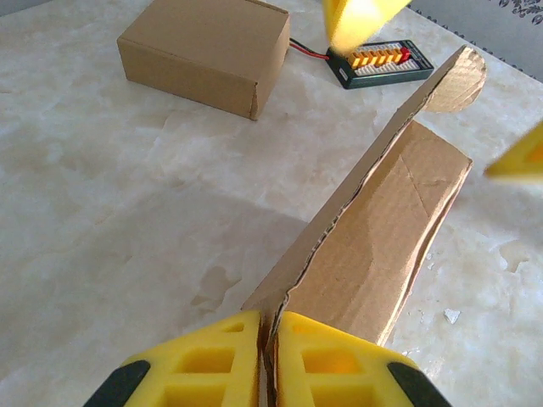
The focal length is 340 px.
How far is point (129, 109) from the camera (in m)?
0.362
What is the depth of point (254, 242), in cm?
30.6
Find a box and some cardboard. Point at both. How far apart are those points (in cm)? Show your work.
Box: pixel (214, 52), depth ≈ 35.4 cm
Cardboard: pixel (345, 275), depth ≈ 13.3 cm
Difference across the image ≈ 21.0 cm
Depth difference = 35.4 - 13.3 = 22.1 cm
Straight-line distance = sqrt(difference across the image^2 + depth difference^2) = sqrt(21.0^2 + 22.1^2) = 30.5 cm
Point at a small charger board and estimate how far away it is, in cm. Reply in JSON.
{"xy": [389, 63], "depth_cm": 45.7}
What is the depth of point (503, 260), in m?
0.339
